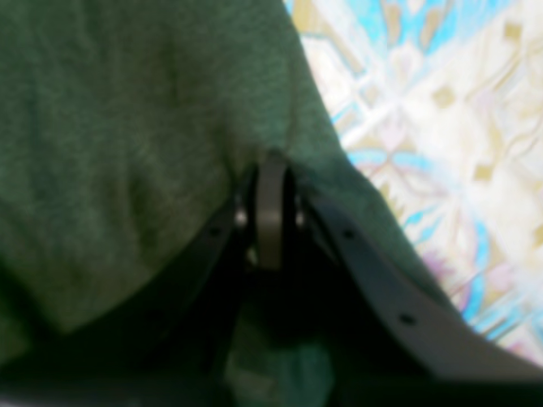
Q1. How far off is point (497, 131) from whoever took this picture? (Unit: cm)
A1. The depth is 11.6 centimetres.

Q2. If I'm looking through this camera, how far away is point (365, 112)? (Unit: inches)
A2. Close to 4.6 inches.

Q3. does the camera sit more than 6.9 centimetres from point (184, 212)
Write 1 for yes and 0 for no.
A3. 1

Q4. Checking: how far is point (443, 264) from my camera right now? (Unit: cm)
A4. It's 12.2 centimetres away.

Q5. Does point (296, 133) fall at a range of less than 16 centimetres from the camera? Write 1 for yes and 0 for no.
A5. 1

